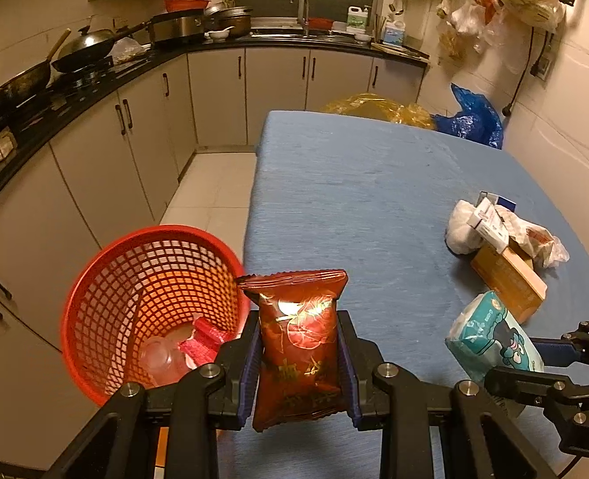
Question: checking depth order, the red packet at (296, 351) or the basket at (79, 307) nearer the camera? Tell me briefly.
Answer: The red packet, it seems.

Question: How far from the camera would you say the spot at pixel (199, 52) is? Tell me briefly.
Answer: I'd estimate 124.5cm.

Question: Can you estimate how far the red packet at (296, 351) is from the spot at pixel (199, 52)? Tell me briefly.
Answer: Just about 171.4cm.

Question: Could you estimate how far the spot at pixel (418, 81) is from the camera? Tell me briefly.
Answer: Roughly 134.8cm.

